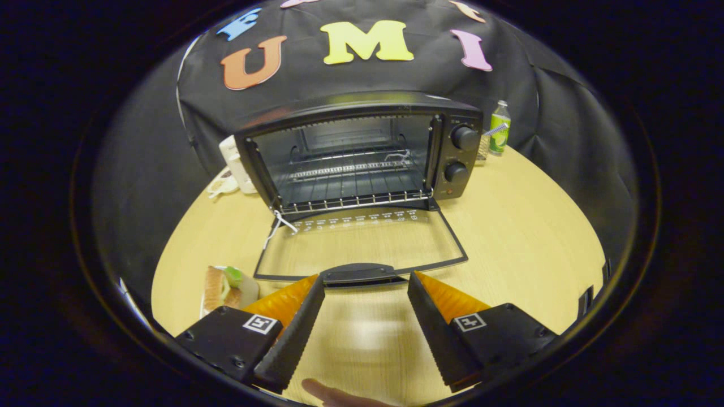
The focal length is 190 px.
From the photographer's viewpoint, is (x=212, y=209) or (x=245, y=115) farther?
(x=245, y=115)

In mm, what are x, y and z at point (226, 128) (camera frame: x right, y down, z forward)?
(-600, -408, 542)

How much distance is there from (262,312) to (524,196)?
0.436 m

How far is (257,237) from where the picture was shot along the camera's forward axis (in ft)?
0.874

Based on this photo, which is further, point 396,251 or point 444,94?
point 444,94

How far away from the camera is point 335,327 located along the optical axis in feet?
0.499

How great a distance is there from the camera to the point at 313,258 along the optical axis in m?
0.227

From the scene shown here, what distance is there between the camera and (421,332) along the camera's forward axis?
0.451ft

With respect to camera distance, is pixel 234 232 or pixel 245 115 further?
pixel 245 115

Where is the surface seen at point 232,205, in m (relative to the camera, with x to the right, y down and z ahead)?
(-0.310, -0.015, 0.350)

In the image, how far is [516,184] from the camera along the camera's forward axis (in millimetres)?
303

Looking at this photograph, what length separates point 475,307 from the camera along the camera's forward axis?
3.10 inches

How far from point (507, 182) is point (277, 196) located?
44.7cm

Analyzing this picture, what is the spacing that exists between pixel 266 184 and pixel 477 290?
1.030 feet

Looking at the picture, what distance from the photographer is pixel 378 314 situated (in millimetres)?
161

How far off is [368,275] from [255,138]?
215 millimetres

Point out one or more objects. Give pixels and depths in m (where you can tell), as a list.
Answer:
- door handle [358,275]: 0.167 m
- green bottle [499,127]: 0.279 m
- plate [249,288]: 0.165 m
- sandwich [222,288]
- glass door [362,246]
- toaster oven [362,152]

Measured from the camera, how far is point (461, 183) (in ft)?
0.797
